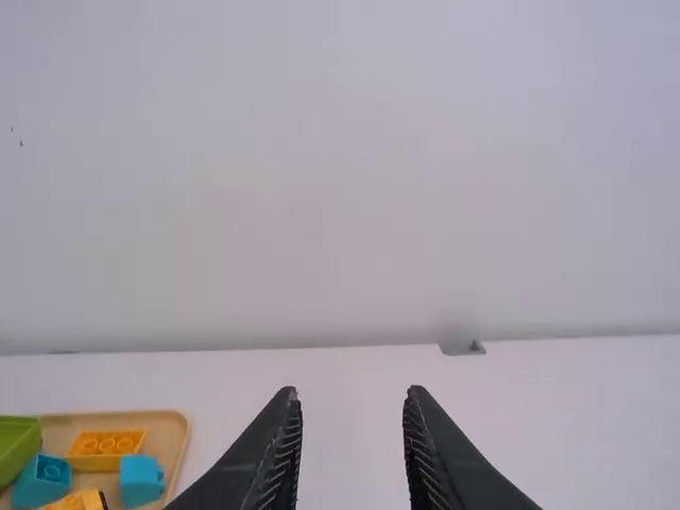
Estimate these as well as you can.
Prompt: For pixel (542, 213) and pixel (167, 87), which is farther from the camera?
Response: pixel (542, 213)

Prompt: distance camera pixel (482, 95)
Roughly is fine.
Response: 0.53 m

Prompt: Out of pixel (452, 270) and pixel (577, 419), which is closer in?
Response: pixel (577, 419)

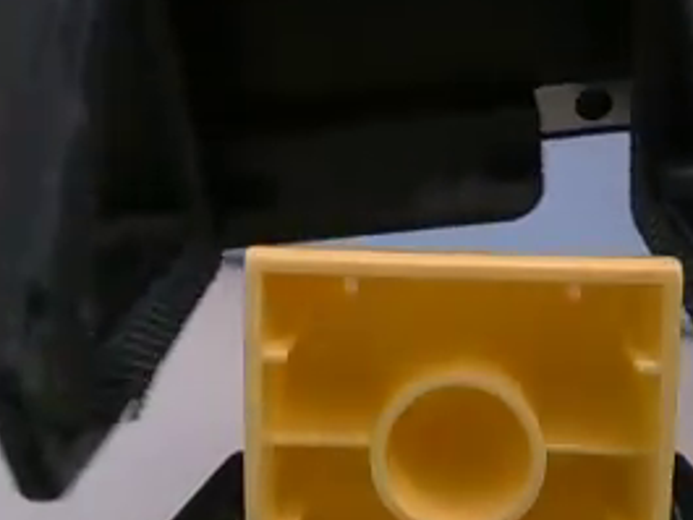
Prompt: For pixel (205, 215) and pixel (681, 252), which is farther from the camera?
Response: pixel (205, 215)

Prompt: distance camera pixel (511, 95)
Roughly is fine.
Response: 0.15 m

Prompt: Out of pixel (602, 168) and pixel (390, 422), which is closer in?
Response: pixel (390, 422)

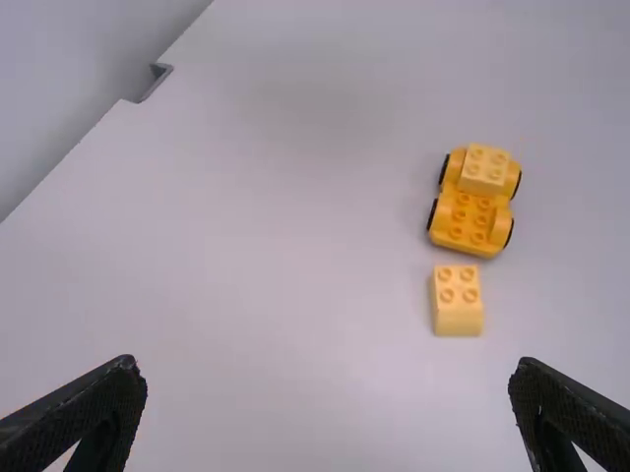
Prompt: For pixel (460, 119) and pixel (62, 383), which is farther from the camera?
Response: pixel (460, 119)

Prompt: distance camera pixel (601, 344)
Roughly is fine.
Response: 0.27 m

Prompt: Out of pixel (530, 254) and pixel (71, 173), which is closer in?
Response: pixel (530, 254)

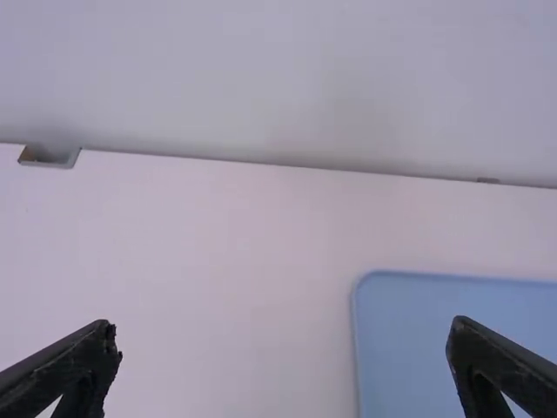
Prompt: For pixel (173, 220) and pixel (233, 326), which is farther from the camera?
Response: pixel (173, 220)

Prompt: distance camera pixel (409, 309)
Roughly is fine.
Response: 0.35 m

Prompt: Out of pixel (128, 372) and pixel (281, 298), which is closer in?
Response: pixel (128, 372)

